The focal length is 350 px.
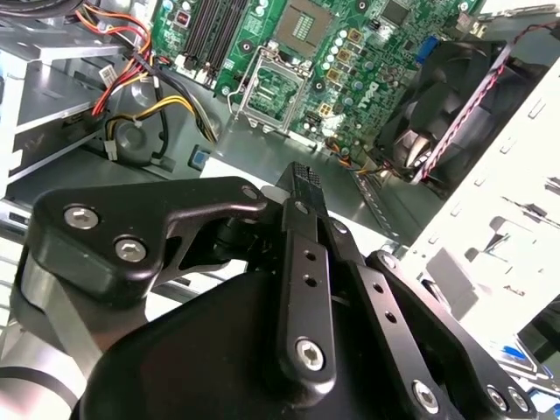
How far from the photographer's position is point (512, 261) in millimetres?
427

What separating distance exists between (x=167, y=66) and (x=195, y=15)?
51 mm

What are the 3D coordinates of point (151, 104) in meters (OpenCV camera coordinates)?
(-0.124, -0.101, 0.336)

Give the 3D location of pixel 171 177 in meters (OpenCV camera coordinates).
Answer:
(-0.115, -0.033, 0.368)

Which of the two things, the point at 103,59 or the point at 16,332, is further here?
the point at 16,332

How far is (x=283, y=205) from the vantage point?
0.125 meters

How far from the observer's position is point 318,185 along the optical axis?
0.153m

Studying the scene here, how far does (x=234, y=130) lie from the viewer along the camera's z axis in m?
0.277

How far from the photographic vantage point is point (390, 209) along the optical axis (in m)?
0.289

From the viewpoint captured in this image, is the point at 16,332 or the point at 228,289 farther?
the point at 16,332

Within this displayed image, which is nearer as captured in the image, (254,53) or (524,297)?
(254,53)

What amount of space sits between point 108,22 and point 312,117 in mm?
192

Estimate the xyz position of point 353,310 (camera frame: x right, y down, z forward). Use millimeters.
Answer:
(20, 27, 93)

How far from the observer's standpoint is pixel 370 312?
8.4cm

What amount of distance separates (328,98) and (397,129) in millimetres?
81

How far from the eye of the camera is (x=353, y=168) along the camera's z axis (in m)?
0.350

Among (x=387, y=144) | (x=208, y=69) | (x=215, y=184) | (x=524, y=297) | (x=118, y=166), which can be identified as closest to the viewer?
(x=215, y=184)

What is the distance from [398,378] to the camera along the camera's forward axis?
0.220ft

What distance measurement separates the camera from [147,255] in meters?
0.073

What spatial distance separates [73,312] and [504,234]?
0.451m

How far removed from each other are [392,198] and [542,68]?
5.59 inches

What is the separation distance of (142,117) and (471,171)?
24.4 cm

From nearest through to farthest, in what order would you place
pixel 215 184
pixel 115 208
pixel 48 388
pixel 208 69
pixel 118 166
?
1. pixel 115 208
2. pixel 215 184
3. pixel 208 69
4. pixel 118 166
5. pixel 48 388
